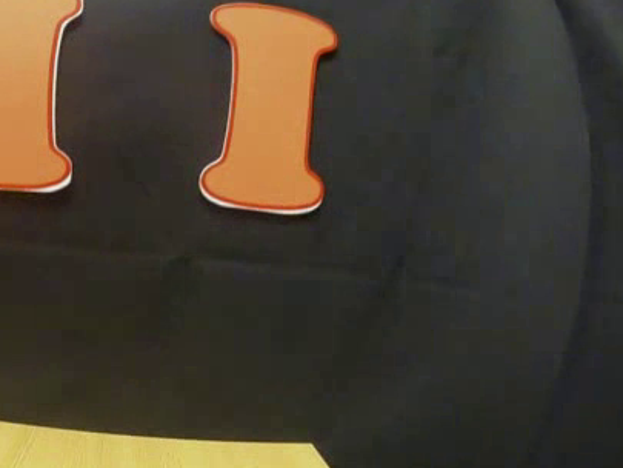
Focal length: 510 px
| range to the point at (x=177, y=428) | 65cm |
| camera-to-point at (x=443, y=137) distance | 70cm |
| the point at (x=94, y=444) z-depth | 60cm |
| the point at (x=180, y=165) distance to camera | 58cm |
